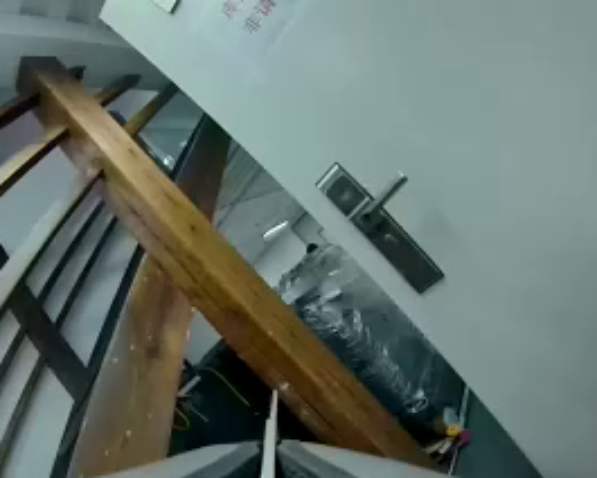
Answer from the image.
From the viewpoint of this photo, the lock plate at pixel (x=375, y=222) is 0.7m away.
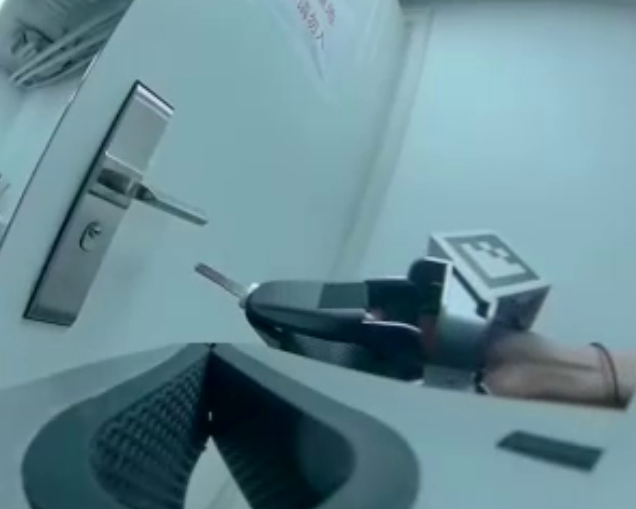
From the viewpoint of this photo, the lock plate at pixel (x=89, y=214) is 0.3m away.
